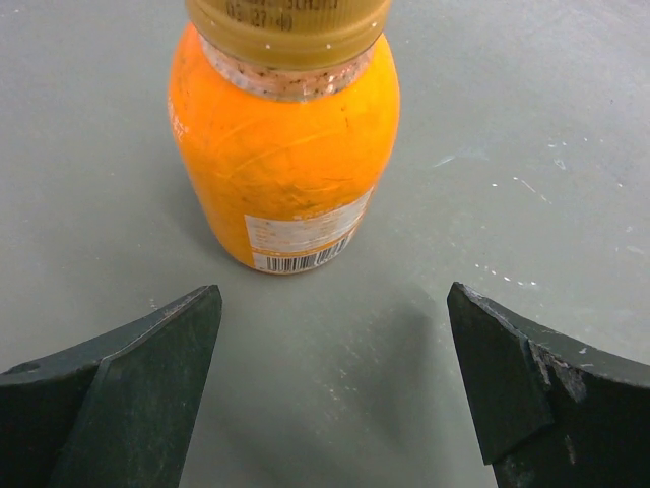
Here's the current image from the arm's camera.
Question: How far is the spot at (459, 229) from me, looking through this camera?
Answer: Its depth is about 17.8cm.

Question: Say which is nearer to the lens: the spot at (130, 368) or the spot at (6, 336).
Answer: The spot at (130, 368) is the nearer one.

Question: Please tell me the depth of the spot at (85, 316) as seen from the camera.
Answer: 14.6cm.

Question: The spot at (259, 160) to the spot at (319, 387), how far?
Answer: Roughly 9.5cm.

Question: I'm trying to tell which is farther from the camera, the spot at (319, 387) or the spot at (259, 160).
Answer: The spot at (319, 387) is the more distant one.

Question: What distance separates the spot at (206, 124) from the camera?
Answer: Maybe 8.7cm.

